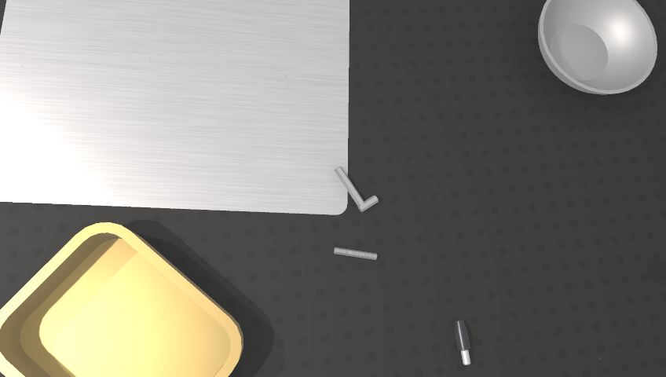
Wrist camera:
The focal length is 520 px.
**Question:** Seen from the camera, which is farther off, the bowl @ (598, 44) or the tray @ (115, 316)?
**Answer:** the bowl

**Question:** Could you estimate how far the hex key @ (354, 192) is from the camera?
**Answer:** 0.399 m

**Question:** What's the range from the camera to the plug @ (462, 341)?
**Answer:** 0.381 m

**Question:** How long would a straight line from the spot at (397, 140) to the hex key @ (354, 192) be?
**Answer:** 0.059 m

